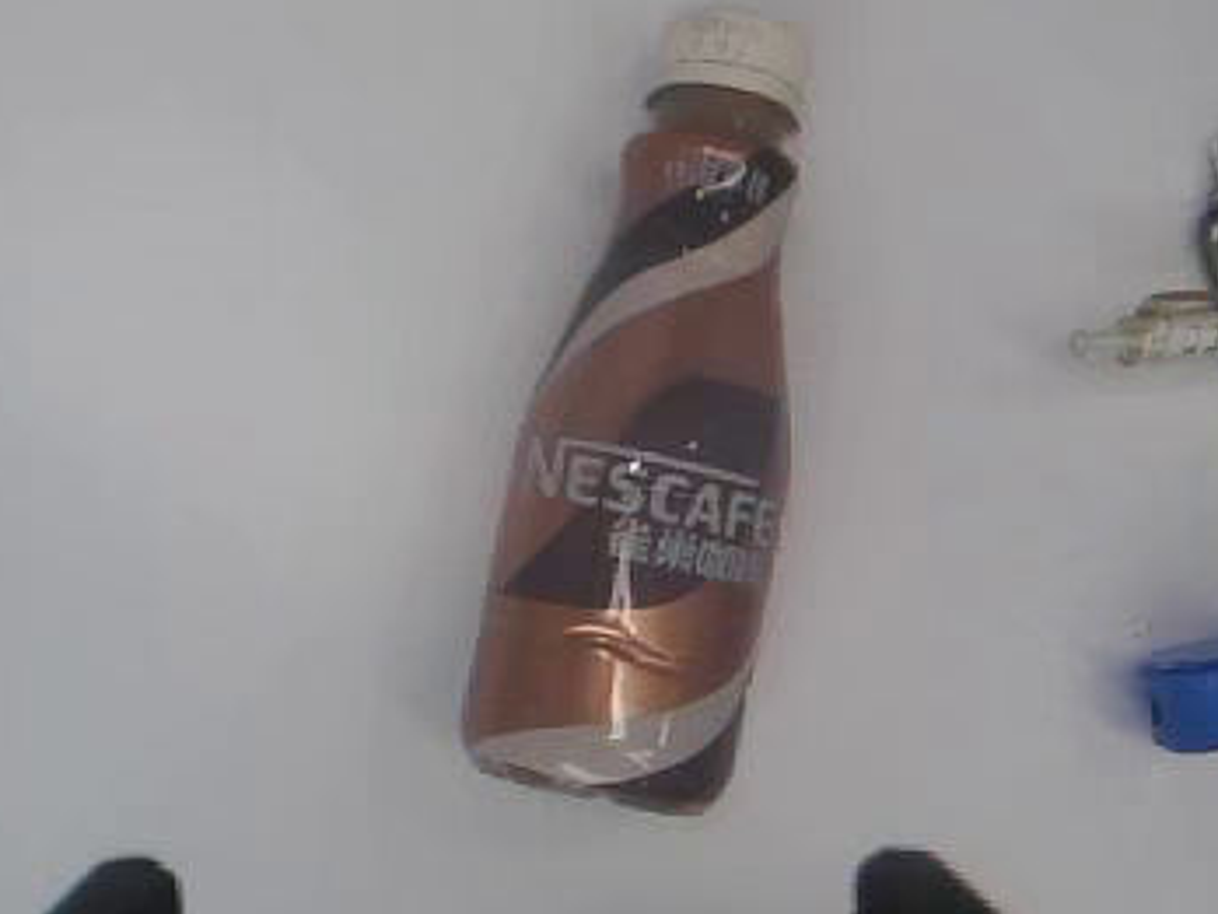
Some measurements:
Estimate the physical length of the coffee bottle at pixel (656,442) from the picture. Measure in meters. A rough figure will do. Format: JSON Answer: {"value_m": 0.16}
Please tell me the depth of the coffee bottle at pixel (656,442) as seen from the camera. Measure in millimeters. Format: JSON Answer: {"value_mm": 338}
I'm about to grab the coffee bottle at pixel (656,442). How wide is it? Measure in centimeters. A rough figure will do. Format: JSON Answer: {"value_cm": 5}
